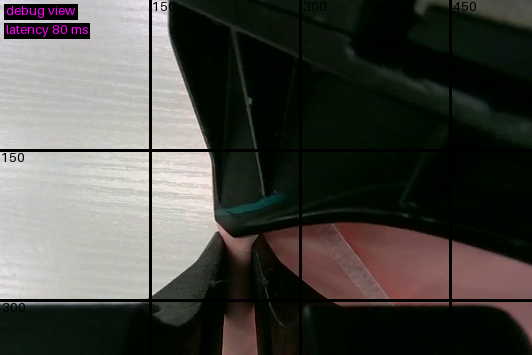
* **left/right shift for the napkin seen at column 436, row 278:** 8.5 centimeters to the right
